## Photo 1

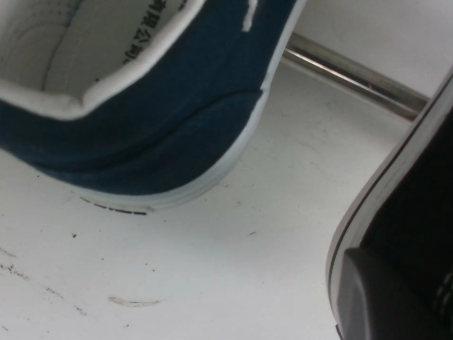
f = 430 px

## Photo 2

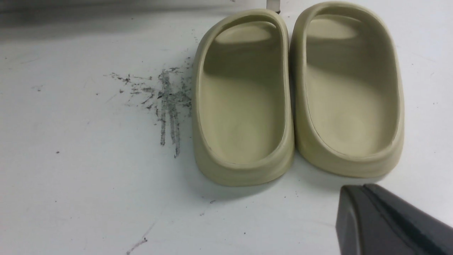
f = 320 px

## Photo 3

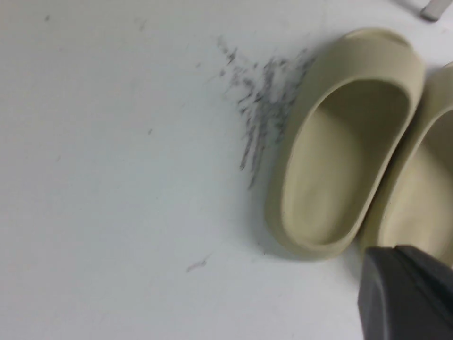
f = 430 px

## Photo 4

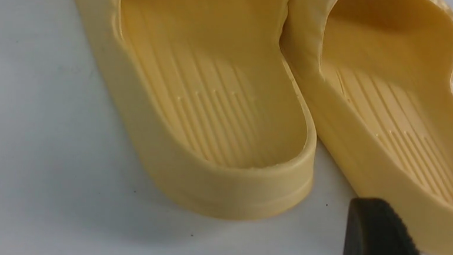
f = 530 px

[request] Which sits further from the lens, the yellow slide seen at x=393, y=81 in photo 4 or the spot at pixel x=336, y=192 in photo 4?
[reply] yellow slide seen at x=393, y=81 in photo 4
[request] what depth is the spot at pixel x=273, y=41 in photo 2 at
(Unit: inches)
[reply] 14.1
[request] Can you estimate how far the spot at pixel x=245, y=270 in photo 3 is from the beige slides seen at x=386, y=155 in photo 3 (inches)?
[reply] 6.7
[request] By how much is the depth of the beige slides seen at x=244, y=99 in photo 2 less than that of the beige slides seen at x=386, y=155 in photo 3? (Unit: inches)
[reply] 2.9
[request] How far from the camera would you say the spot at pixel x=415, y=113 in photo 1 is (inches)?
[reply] 6.0
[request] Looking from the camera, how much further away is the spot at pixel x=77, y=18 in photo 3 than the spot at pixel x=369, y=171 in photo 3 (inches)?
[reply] 2.8
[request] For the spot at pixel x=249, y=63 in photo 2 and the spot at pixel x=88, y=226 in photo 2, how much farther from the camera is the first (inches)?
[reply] 4.0
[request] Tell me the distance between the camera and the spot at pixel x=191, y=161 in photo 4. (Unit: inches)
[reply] 7.7
